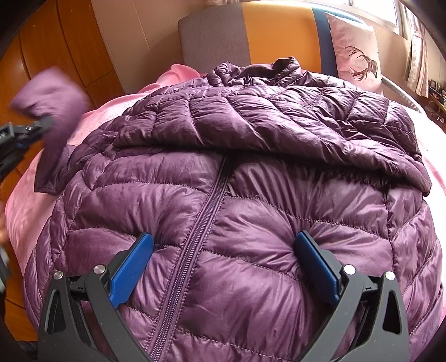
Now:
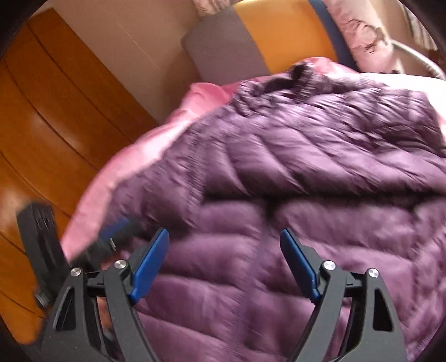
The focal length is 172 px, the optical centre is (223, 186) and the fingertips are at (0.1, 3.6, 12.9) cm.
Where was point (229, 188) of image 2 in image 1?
[186, 136]
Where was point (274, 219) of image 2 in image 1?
[232, 175]
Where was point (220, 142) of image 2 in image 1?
[187, 100]
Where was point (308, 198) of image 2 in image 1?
[272, 157]
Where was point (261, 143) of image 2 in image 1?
[230, 104]
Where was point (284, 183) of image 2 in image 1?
[249, 136]
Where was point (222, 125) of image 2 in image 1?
[192, 89]
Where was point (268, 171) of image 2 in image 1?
[233, 122]
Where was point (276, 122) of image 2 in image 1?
[249, 91]
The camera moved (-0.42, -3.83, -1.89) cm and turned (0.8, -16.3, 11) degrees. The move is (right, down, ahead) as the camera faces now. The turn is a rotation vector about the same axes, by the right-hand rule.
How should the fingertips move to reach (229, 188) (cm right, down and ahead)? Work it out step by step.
Same point in image 1: (186, 136)
Lens distortion: small
Corrected for the turn = (186, 136) rotated by (-0.8, 16.3, -11) degrees = (227, 143)
Shift in y = 143 - 188 = -45 px
Pixels from centre = 143 - 186 = -43 px
Depth = (focal length × move down - pixels from centre × move ahead) / shift = (172 × (-3.83) - (-43) × (-1.89)) / (-45) = (-658.76 - 81.27) / (-45) = -740.03 / (-45) = 16.4 cm
Right of the camera = (x - centre x) × depth / focal length = (229 - 223) × 16.4 / 172 = 0.6 cm
Down from the camera = (y - centre y) × depth / focal length = (188 - 186) × 16.4 / 172 = 0.2 cm
From the fingertips = (right, down, depth) - fingertips = (0.6, 0.2, 16.4) - (0.1, 3.6, 12.9) = (0.5, -3.4, 3.5) cm
Between the fingers? no
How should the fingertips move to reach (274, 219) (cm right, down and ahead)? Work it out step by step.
Same point in image 1: (232, 175)
Lens distortion: small
Corrected for the turn = (232, 175) rotated by (-0.8, 16.3, -11) degrees = (281, 170)
Shift in y = 170 - 219 = -49 px
Pixels from centre = 170 - 186 = -16 px
Depth = (focal length × move down - pixels from centre × move ahead) / shift = (172 × (-3.83) - (-16) × (-1.89)) / (-49) = (-658.76 - 30.24) / (-49) = -689 / (-49) = 14.1 cm
Right of the camera ≈ 4.5 cm
Down from the camera ≈ 2.8 cm
From the fingertips = (right, down, depth) - fingertips = (4.5, 2.8, 14.1) - (0.1, 3.6, 12.9) = (4.4, -0.8, 1.2) cm
Between the fingers? maybe
